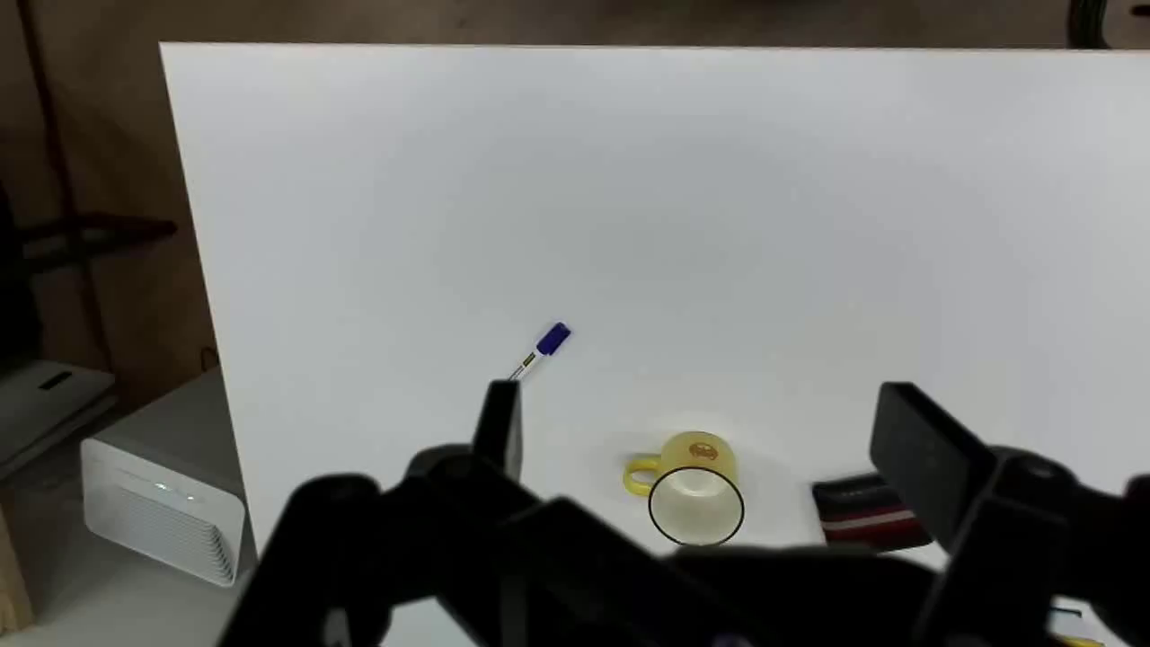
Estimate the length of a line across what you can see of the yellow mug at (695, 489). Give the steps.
True size ≈ 10.1 cm
Opposite edges: (650, 516), (735, 467)
Apparent size = √((735 - 650)² + (516 - 467)²) = 98 px
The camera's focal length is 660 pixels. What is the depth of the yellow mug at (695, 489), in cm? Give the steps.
Depth = focal length · true size / apparent size = 660 · 10.1 / 98 = 68.0 cm
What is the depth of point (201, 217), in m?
0.76
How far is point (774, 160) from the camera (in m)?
0.62
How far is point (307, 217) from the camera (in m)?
0.74
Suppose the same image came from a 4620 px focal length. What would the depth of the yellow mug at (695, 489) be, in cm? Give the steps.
Depth = focal length · true size / apparent size = 4620 · 10.1 / 98 = 476.1 cm
